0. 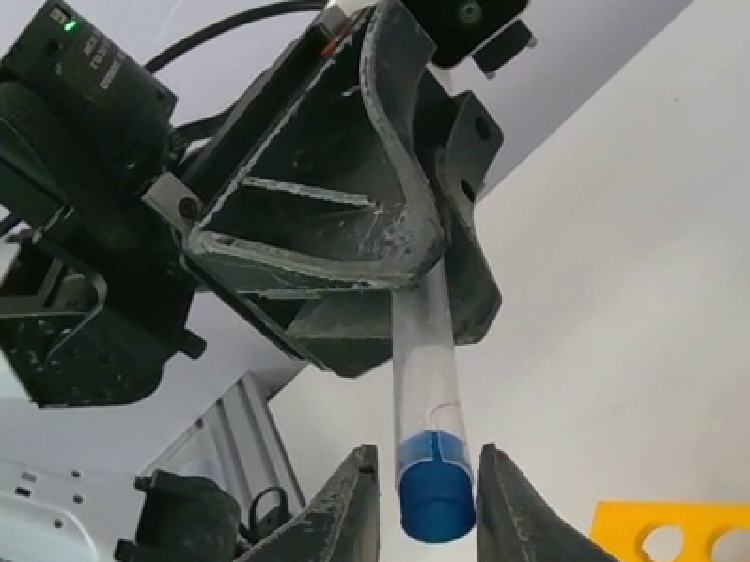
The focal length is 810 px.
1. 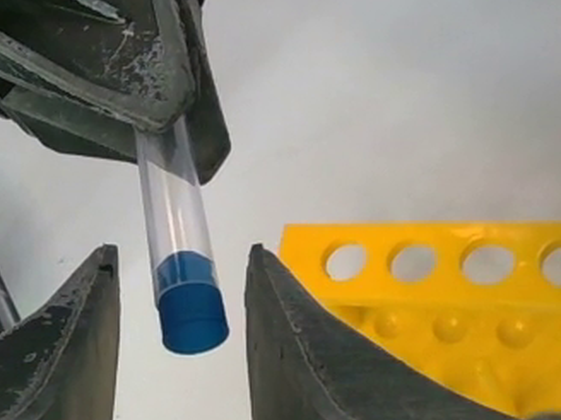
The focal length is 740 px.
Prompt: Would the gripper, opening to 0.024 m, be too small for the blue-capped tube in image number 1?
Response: no

